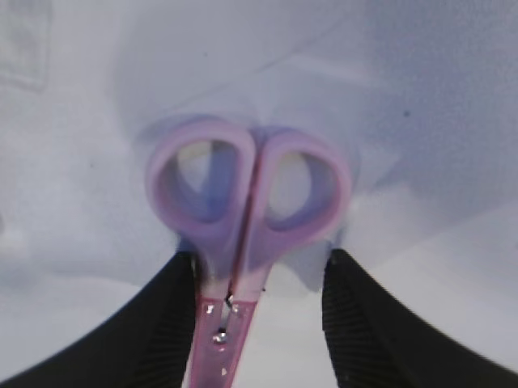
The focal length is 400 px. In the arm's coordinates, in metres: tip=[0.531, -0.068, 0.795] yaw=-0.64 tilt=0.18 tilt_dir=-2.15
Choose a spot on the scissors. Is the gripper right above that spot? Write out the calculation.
Scissors: pixel (247, 203)
Where the gripper would land: (256, 261)
Offset right in the picture ≈ -0.003 m
Offset up in the picture ≈ 0.024 m
Picture right, in the arm's axes = (cos(yaw), sin(yaw)) = (cos(-0.64), sin(-0.64)) = (0.802, -0.597)
Picture up, in the arm's axes = (-sin(yaw), cos(yaw)) = (0.597, 0.802)
Move = offset right * picture right + offset up * picture up = -0.003 * (0.802, -0.597) + 0.024 * (0.597, 0.802) = (0.012, 0.021) m
New position = tip + move = (0.531, -0.068) + (0.012, 0.021) = (0.543, -0.047) m
Distance to move = sqrt(0.012^2 + 0.021^2) = 0.024 m
Lined up (within 0.02 m)? 0.024 >= 0.02, so no
